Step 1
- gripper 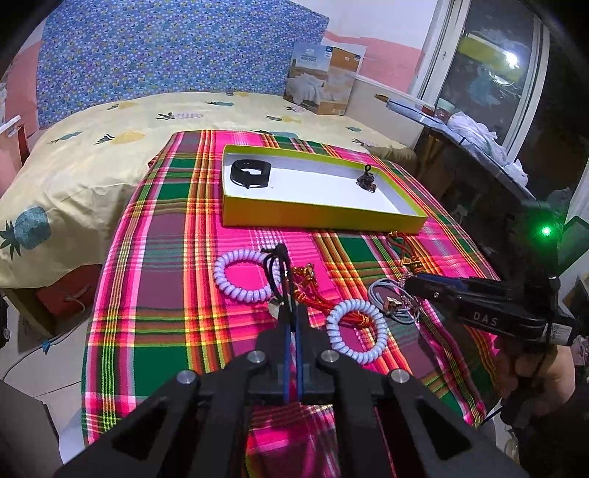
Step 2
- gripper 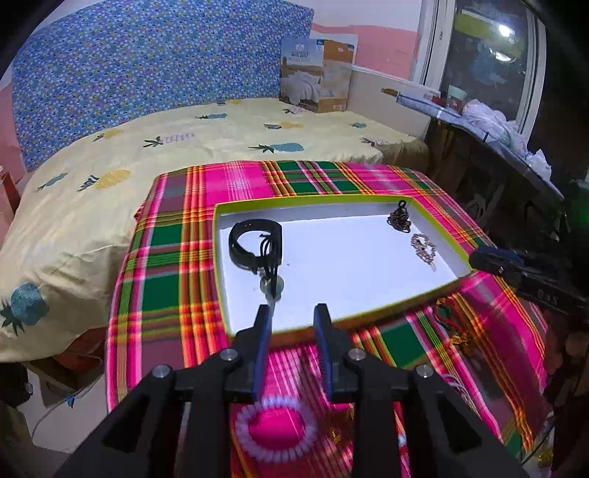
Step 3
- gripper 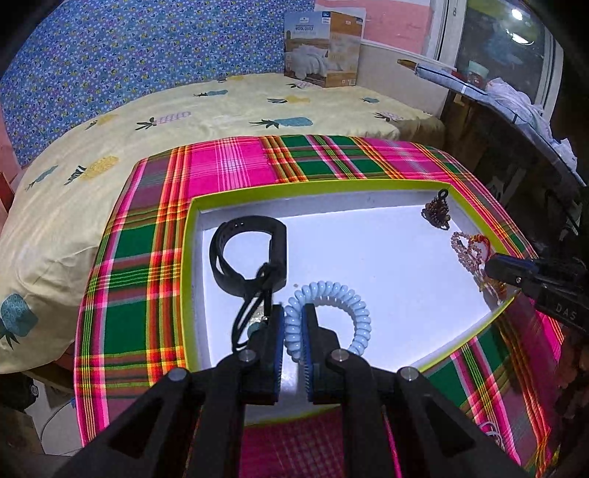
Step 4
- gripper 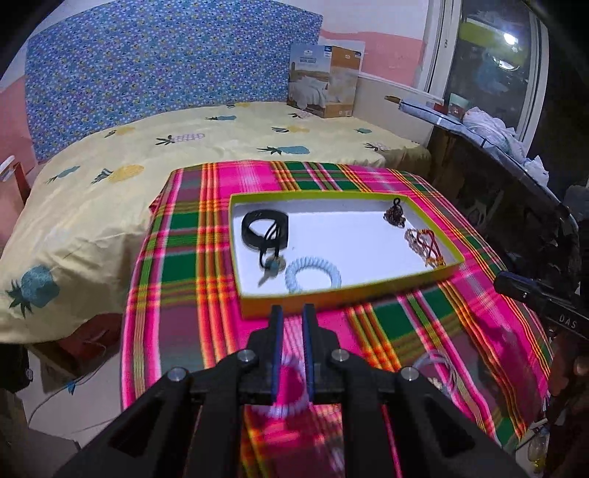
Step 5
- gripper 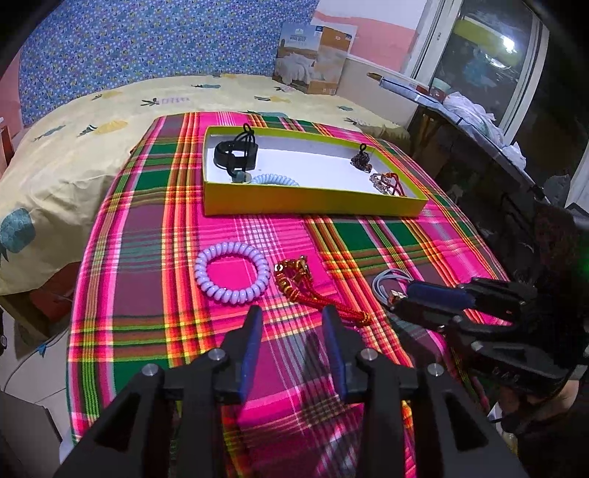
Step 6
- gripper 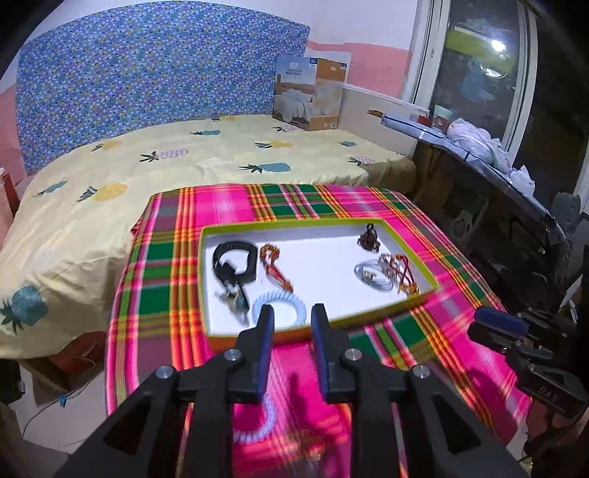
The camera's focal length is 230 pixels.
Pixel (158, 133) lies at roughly 903 millimeters from the camera.
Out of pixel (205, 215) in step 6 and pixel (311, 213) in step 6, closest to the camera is pixel (205, 215) in step 6.
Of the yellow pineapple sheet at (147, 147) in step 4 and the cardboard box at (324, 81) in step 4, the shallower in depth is the yellow pineapple sheet.
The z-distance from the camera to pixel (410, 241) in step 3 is 188 millimeters.
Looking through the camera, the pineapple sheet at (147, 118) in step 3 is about 595 millimeters away.
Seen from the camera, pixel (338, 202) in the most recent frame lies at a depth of 433 millimeters.
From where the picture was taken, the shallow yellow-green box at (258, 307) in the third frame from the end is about 172 millimeters away.
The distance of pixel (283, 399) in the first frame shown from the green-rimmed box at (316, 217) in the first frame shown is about 192 millimeters.
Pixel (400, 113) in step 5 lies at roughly 1100 millimeters from the camera.
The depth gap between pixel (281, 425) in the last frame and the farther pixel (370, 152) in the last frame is 966 millimeters.
